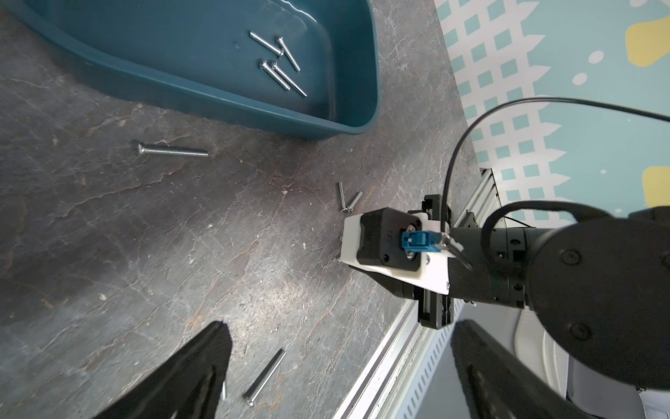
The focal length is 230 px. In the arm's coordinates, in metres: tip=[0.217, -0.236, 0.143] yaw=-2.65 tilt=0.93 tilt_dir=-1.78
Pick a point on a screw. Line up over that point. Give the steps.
Screw: at (269, 376)
Going straight down, the gripper lands at: (235, 293)
Offset right in the picture ≈ 0.031 m
Offset up in the picture ≈ -0.064 m
Picture right, in the arm's axes = (cos(yaw), sin(yaw)) = (cos(-2.65), sin(-2.65)) = (-0.882, -0.472)
Picture up, in the arm's axes = (-sin(yaw), cos(yaw)) = (0.472, -0.882)
Move = offset right × picture right + offset up × picture up = 0.031 × (-0.882, -0.472) + (-0.064) × (0.472, -0.882) = (-0.058, 0.042) m
New position = tip + move = (0.217, -0.236) + (-0.058, 0.042) = (0.159, -0.194) m
Length of the move = √((-0.058)² + 0.042²) = 0.072 m
Lined up before moving (within 0.02 m)? 0.072 ≥ 0.02, so no
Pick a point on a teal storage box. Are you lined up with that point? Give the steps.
Teal storage box: at (152, 43)
Going straight down, the gripper lands at: (235, 293)
Offset right in the picture ≈ -0.074 m
Offset up in the picture ≈ 0.168 m
Picture right, in the arm's axes = (cos(yaw), sin(yaw)) = (cos(-2.65), sin(-2.65)) = (-0.882, -0.472)
Picture up, in the arm's axes = (-sin(yaw), cos(yaw)) = (0.472, -0.882)
Move = offset right × picture right + offset up × picture up = -0.074 × (-0.882, -0.472) + 0.168 × (0.472, -0.882) = (0.145, -0.113) m
New position = tip + move = (0.217, -0.236) + (0.145, -0.113) = (0.362, -0.349) m
Length of the move = √(0.145² + (-0.113)²) = 0.184 m
Lined up (within 0.02 m)? 0.184 ≥ 0.02, so no
